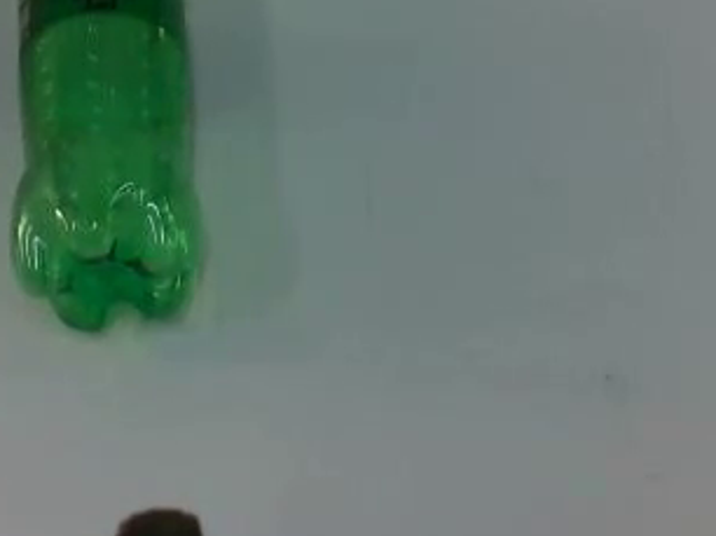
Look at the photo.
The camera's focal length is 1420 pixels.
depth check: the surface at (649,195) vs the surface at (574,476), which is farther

the surface at (649,195)

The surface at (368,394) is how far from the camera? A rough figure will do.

around 46 centimetres

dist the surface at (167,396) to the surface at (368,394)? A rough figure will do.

around 6 centimetres

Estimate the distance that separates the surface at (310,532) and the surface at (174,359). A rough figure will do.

around 8 centimetres

